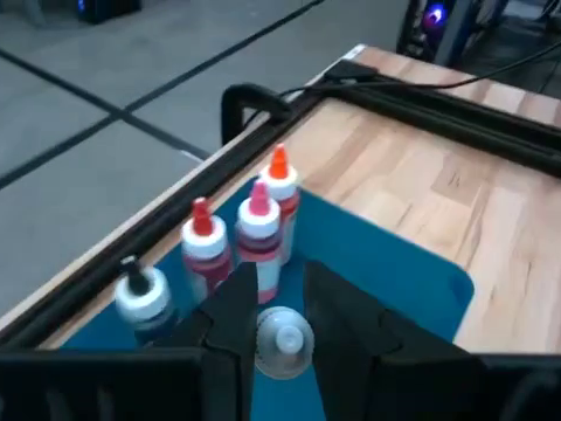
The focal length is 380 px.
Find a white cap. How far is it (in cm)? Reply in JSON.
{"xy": [142, 308], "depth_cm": 20.4}
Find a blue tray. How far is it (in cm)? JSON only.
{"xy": [418, 282], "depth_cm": 28.3}
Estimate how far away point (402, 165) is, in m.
0.443
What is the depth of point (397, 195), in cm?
40.6
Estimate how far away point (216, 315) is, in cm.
7.2
